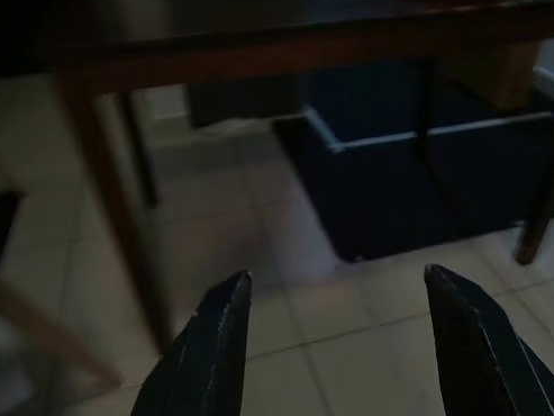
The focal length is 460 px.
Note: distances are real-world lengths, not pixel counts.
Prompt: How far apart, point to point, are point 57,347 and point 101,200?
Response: Between point 57,347 and point 101,200, the distance is 0.270m.

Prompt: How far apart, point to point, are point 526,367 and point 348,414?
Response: Between point 526,367 and point 348,414, the distance is 0.871m.

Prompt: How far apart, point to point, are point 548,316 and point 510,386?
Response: Between point 548,316 and point 510,386, the distance is 1.120m.

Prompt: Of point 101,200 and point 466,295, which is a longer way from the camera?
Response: Between point 101,200 and point 466,295, the greater distance from the camera belongs to point 101,200.

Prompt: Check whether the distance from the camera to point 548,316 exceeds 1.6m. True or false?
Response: false

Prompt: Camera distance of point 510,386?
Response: The distance between the lens and point 510,386 is 0.069m.

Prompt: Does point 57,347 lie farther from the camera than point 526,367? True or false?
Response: true

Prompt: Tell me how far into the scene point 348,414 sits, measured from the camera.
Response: Seen from the camera, point 348,414 lies at a depth of 0.854m.

